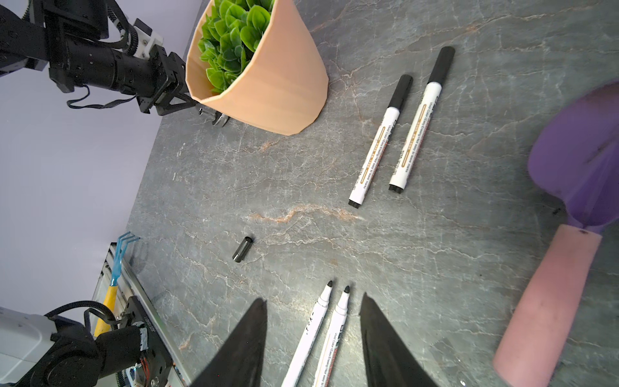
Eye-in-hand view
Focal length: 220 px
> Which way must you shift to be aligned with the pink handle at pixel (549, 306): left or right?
right
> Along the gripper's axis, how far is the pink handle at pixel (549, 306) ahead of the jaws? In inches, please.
0.9
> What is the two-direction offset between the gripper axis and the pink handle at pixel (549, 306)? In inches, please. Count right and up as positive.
[5.7, -1.3]
